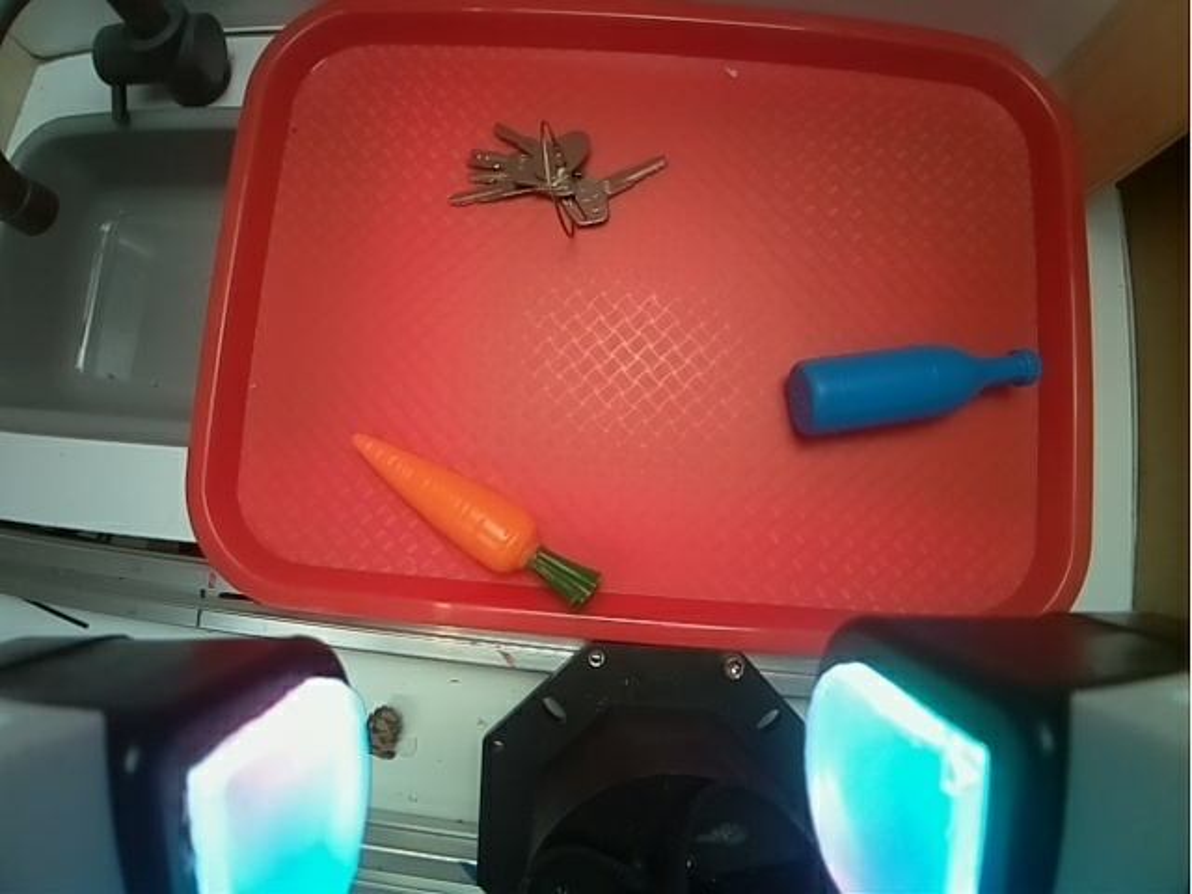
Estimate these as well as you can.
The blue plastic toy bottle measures 3.3 centimeters across.
